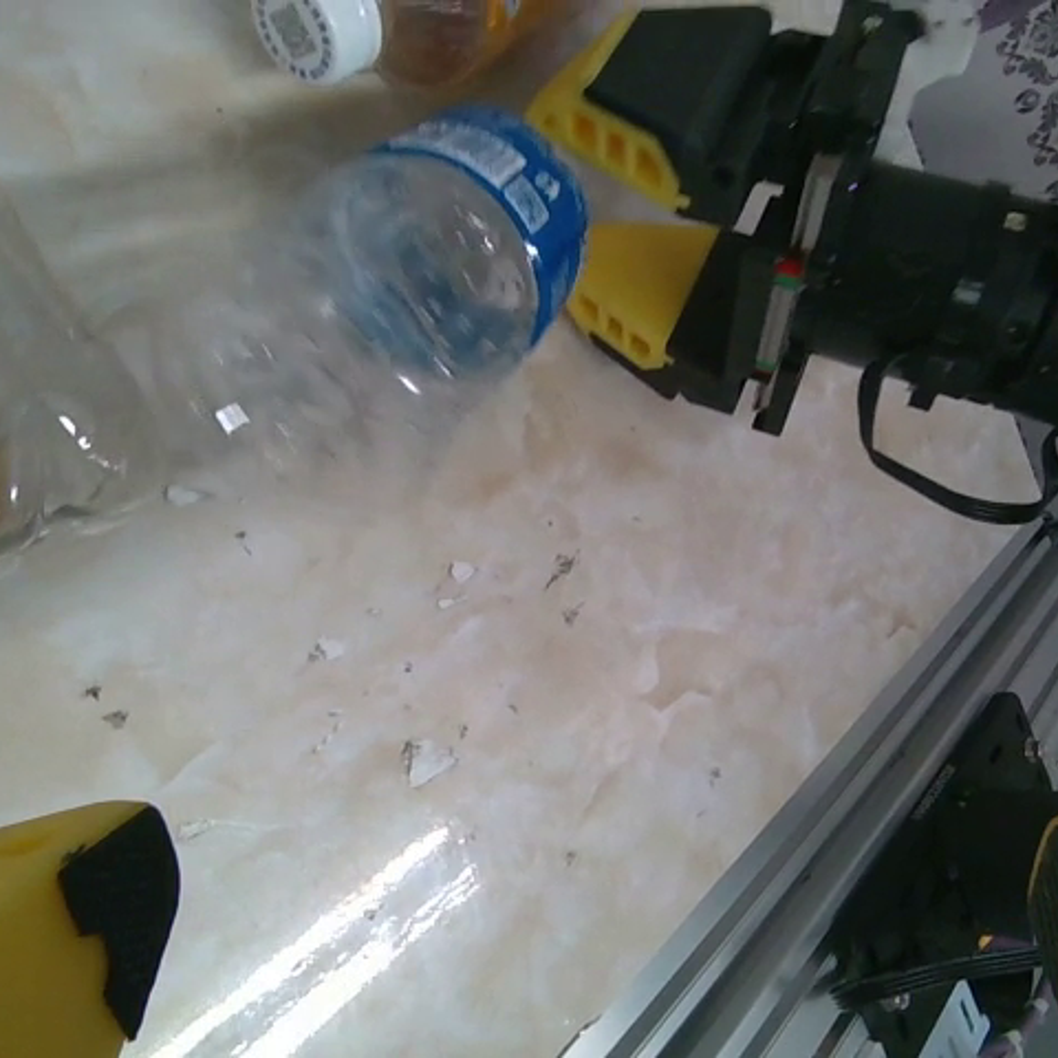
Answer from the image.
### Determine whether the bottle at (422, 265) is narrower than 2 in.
no

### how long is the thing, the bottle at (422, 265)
about 12.3 cm

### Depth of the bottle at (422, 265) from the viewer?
about 22.3 cm

